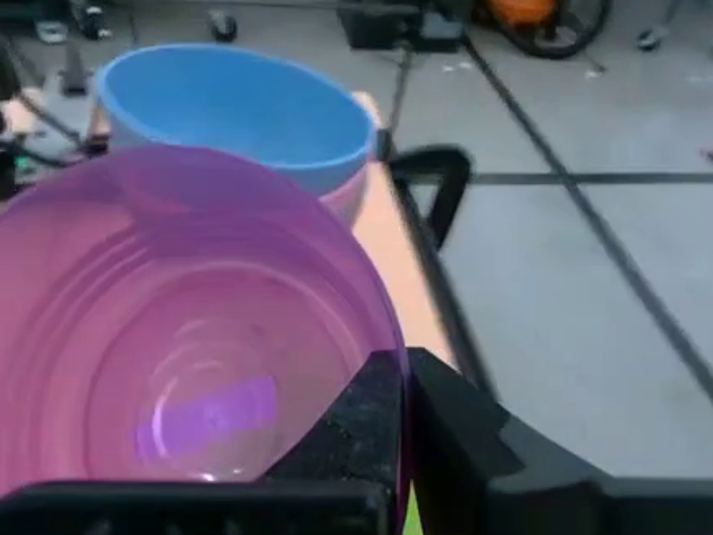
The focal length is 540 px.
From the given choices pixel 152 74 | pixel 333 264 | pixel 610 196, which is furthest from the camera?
pixel 610 196

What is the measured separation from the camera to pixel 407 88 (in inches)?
96.32

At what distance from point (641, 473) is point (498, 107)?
5.445 ft

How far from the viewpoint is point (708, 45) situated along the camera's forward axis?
3.226 metres

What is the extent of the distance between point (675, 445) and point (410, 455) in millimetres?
1569

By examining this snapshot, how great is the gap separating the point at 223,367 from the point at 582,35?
330.9cm

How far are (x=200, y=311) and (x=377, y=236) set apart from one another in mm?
284

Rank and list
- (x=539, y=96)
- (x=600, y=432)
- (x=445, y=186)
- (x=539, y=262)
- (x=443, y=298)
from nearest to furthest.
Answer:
(x=443, y=298), (x=445, y=186), (x=600, y=432), (x=539, y=262), (x=539, y=96)

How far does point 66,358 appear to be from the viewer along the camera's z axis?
0.140m

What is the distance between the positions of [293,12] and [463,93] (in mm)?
1056

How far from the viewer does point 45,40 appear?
224.4 centimetres

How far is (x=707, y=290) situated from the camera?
1775 mm

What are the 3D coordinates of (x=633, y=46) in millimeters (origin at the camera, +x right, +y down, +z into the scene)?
(1569, -1253, 3079)

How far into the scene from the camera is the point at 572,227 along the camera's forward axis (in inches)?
75.19

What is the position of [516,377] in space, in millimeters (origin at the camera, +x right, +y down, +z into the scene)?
(428, 298, 1438)

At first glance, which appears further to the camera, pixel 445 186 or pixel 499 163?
pixel 499 163

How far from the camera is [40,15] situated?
2.241m

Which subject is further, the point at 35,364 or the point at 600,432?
the point at 600,432

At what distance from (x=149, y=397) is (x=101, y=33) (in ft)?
8.636

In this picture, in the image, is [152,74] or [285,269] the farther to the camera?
[152,74]

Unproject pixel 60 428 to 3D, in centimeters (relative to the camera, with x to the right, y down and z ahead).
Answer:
(-7.9, 4.3, 13.8)

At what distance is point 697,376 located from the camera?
1.530m

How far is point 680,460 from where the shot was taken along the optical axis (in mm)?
1339
